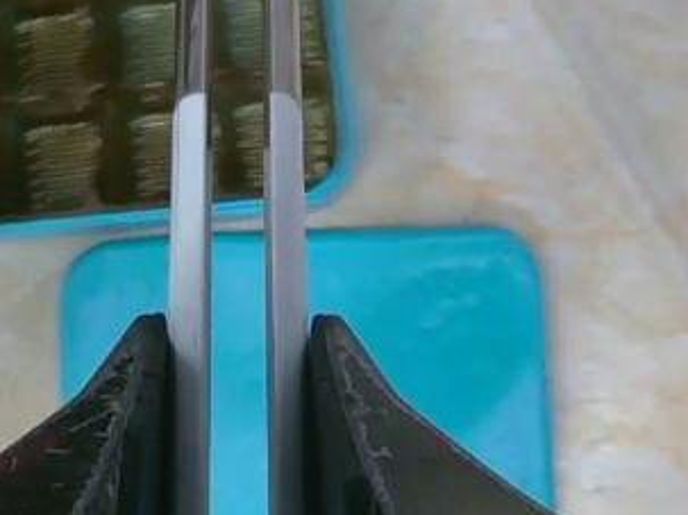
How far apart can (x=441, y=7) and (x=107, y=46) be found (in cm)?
13.0

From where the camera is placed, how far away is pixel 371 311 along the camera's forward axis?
1.226ft

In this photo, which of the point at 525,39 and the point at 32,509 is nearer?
the point at 32,509

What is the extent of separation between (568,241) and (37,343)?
211mm

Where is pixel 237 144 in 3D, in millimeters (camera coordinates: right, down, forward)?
(-38, -40, 345)

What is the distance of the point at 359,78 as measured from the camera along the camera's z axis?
38.3cm

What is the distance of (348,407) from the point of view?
0.105 metres

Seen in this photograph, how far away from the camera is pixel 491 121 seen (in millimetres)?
382

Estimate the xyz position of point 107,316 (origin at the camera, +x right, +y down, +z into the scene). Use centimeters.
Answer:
(-9.1, 2.3, 37.4)

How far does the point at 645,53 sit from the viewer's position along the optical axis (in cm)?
38.1

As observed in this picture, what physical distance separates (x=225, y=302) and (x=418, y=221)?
0.080 meters

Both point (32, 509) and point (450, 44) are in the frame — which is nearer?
point (32, 509)

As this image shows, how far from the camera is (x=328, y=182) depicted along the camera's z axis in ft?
1.144

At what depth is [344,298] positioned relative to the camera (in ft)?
1.227

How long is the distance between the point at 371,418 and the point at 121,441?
26 millimetres

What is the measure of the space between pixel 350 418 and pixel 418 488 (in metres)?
0.018

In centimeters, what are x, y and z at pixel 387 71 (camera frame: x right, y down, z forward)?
(1.6, -7.3, 38.2)

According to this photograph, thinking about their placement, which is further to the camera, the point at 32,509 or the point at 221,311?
the point at 221,311

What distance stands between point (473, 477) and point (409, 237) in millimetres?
287

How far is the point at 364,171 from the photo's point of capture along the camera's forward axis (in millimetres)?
383

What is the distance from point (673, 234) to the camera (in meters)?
0.381
